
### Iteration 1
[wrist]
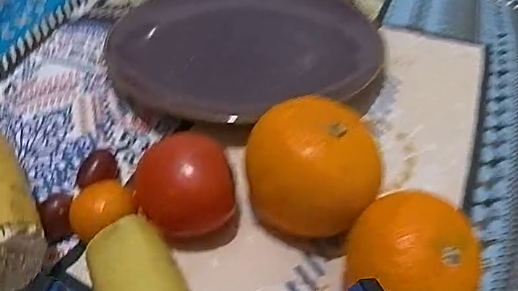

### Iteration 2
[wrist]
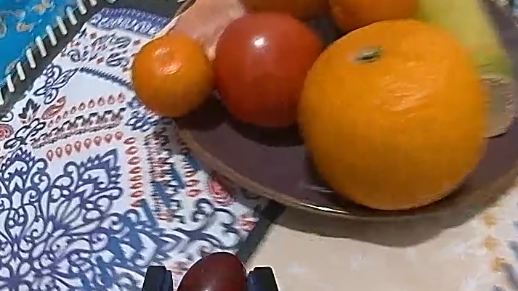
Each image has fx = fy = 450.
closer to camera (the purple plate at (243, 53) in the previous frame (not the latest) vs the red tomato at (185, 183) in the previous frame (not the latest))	red tomato
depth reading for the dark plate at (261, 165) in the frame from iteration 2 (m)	0.17
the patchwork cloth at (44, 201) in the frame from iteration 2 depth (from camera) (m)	0.20
